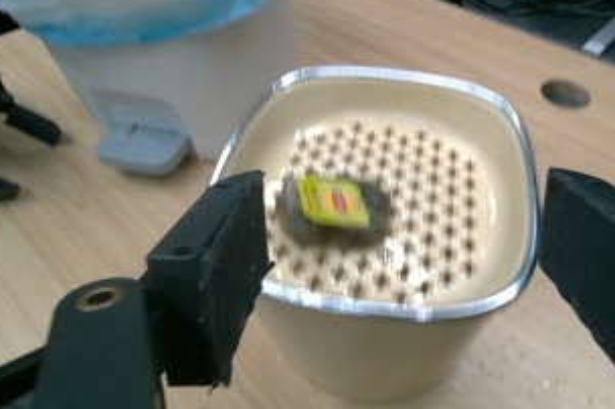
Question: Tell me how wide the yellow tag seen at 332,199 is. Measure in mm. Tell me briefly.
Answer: The real-world width of the yellow tag seen at 332,199 is close to 30 millimeters.

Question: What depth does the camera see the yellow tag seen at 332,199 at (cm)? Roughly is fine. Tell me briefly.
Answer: The yellow tag seen at 332,199 is at a depth of 20 centimeters.

